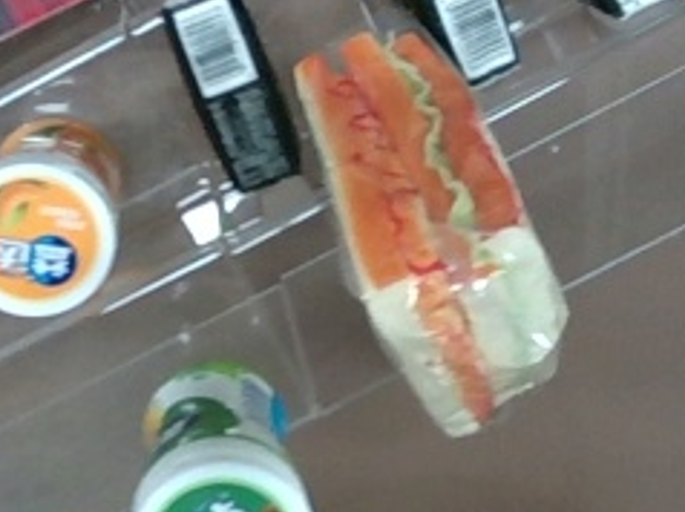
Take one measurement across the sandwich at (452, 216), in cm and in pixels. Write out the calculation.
True span ≈ 4.9 cm
Edge pixels: (350, 262), (516, 189)
Apparent span = √((516 − 350)² + (262 − 189)²) = 181 px
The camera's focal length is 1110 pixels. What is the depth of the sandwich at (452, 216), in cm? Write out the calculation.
Depth = focal length × true span ÷ apparent span = 1110 × 4.9 ÷ 181 = 30.0 cm
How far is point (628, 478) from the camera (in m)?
0.594
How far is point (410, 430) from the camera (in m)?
0.582
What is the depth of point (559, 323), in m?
0.327
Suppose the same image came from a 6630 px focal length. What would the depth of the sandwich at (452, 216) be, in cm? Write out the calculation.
Depth = focal length × true span ÷ apparent span = 6630 × 4.9 ÷ 181 = 179.5 cm
